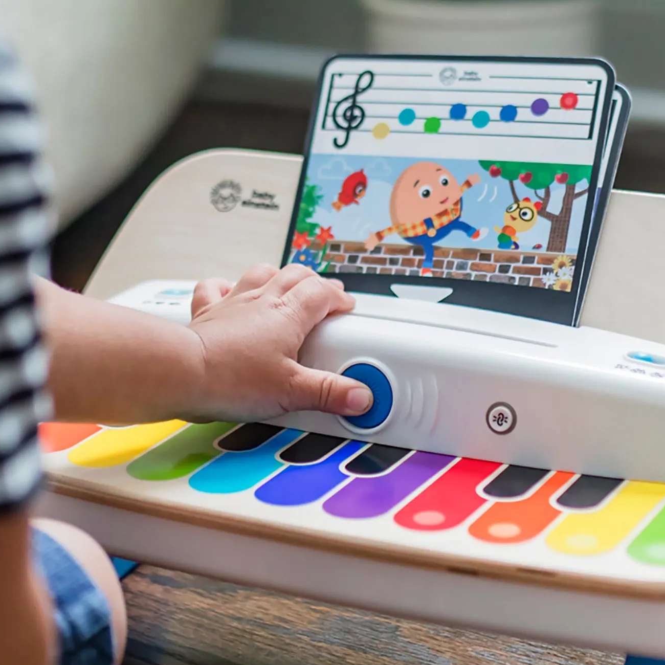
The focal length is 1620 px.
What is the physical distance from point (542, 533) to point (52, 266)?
0.76 m

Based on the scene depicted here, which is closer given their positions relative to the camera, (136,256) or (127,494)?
(127,494)

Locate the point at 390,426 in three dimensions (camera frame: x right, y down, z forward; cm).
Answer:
(2, 4, 65)

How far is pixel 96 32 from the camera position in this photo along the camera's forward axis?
3.99ft

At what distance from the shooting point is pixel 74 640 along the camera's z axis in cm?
56

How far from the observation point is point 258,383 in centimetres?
65

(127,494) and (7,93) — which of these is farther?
(127,494)

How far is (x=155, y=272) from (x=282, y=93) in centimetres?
113

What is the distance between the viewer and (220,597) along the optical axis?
73cm

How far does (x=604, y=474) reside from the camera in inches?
23.9

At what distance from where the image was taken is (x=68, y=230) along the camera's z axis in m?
1.32

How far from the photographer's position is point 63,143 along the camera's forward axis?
117 centimetres

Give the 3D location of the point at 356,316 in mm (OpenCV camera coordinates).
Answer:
(10, -7, 675)

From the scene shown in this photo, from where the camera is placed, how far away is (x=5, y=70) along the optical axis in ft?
1.26

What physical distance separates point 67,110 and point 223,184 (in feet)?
1.39

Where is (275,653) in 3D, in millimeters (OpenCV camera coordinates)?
(-24, 134, 679)

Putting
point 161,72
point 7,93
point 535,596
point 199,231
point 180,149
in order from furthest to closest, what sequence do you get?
point 180,149 → point 161,72 → point 199,231 → point 535,596 → point 7,93

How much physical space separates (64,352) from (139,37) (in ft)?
2.38

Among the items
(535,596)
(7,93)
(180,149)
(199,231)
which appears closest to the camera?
(7,93)

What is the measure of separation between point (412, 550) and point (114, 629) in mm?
111

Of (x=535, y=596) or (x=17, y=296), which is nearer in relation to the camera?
(x=17, y=296)

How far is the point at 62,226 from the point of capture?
1253 mm

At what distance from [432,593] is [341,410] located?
113 mm
